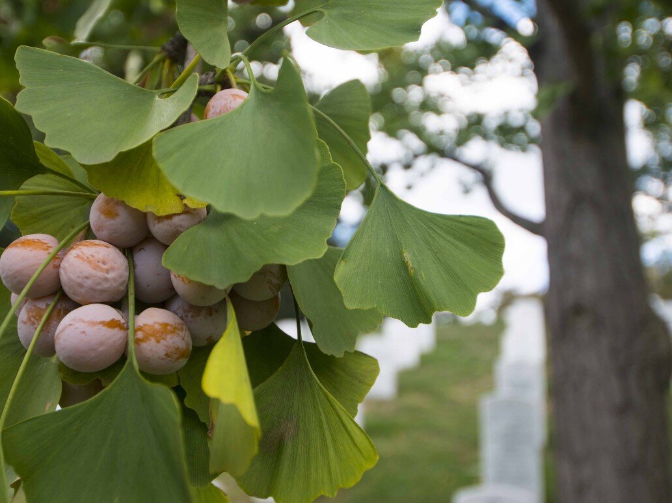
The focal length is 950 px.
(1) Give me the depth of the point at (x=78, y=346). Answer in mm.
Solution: It's roughly 310 mm from the lens.
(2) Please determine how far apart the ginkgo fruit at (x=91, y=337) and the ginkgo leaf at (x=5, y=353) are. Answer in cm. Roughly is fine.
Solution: It comes to 5 cm.
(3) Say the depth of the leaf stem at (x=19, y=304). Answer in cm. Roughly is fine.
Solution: The leaf stem at (x=19, y=304) sits about 33 cm away.
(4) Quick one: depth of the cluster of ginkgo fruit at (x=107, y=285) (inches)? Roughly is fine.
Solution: About 13 in from the camera.
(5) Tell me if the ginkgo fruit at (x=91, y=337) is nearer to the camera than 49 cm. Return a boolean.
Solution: True
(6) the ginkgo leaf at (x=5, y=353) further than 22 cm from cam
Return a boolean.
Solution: True
